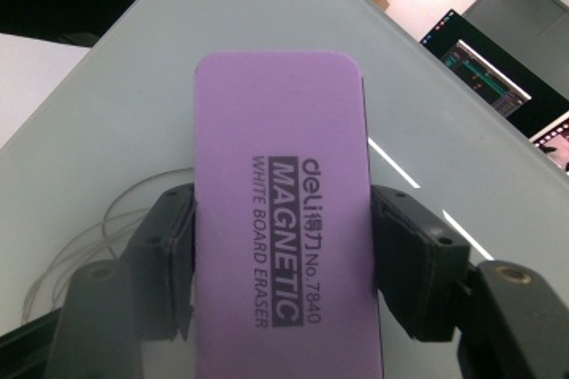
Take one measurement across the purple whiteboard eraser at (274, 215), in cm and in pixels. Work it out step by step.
True span ≈ 4.1 cm
Edges: (196, 215), (369, 215)
Apparent span = 369 - 196 = 173 px
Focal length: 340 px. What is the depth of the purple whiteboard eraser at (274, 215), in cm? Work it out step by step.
Depth = focal length · true span / apparent span = 340 · 4.1 / 173 = 8.1 cm
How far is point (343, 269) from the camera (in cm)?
8.1
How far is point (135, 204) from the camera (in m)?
0.16
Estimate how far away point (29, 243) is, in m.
0.17
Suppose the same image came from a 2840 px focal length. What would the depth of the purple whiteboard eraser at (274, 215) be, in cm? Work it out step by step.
Depth = focal length · true span / apparent span = 2840 · 4.1 / 173 = 67.3 cm
